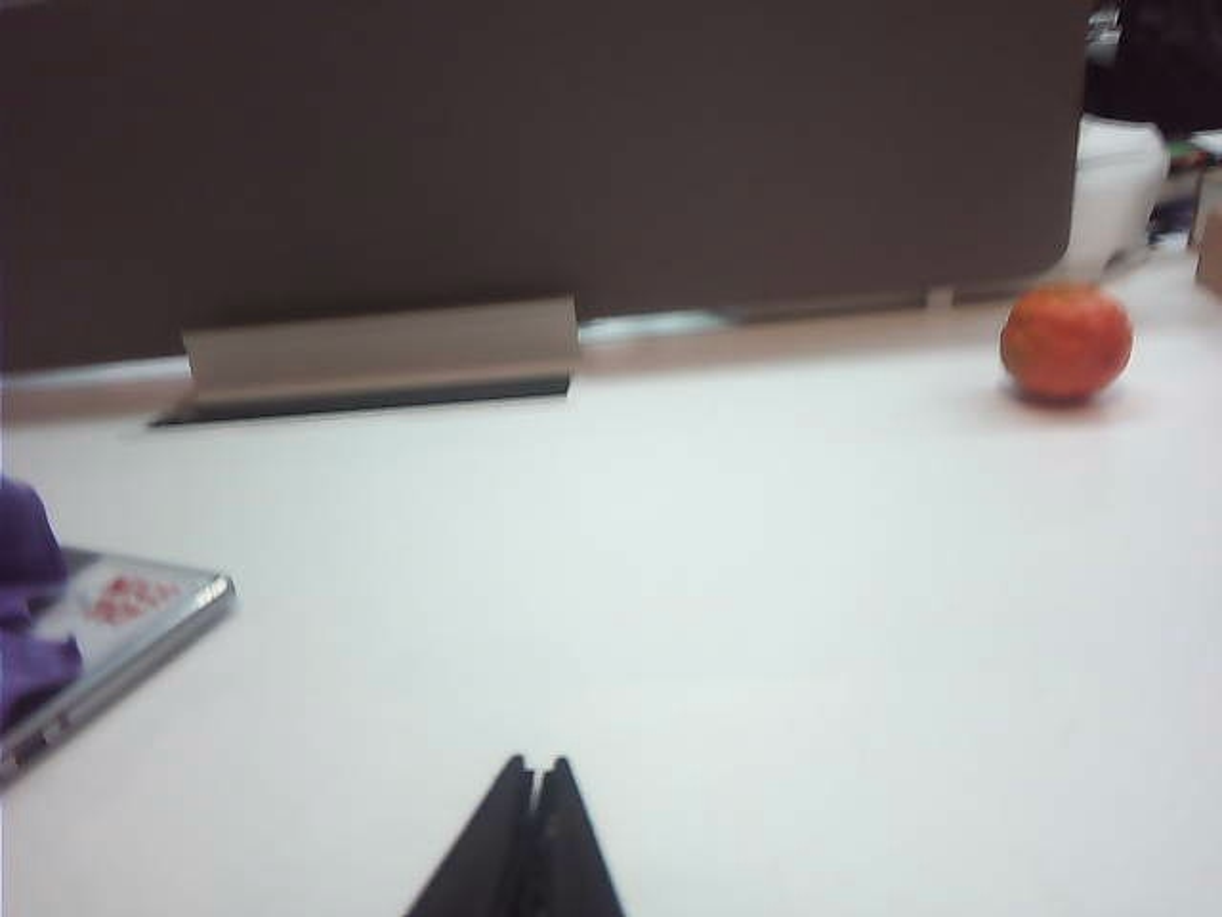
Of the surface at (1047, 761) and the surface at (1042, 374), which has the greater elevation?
the surface at (1042, 374)

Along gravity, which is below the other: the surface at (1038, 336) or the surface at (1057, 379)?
the surface at (1057, 379)

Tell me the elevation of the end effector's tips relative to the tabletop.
183 mm

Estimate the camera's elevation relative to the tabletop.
257 mm

